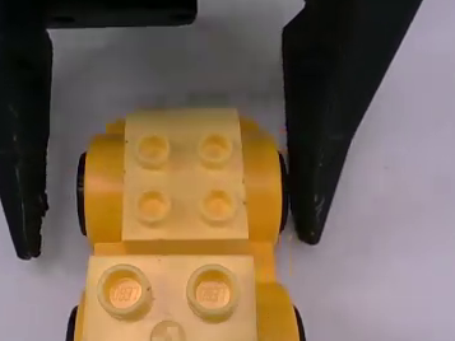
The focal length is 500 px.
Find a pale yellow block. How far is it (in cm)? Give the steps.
Position in the image: (185, 194)
Endpoints: (126, 175), (243, 174)
Apparent span = √((243 - 126)² + (175 - 174)²) = 117 px
True span ≈ 3.0 cm
Distance = focal length · true span / apparent span = 500 · 3.0 / 117 = 12.8 cm
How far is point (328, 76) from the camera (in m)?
0.126
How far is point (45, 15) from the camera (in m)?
0.150
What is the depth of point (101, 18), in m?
0.153
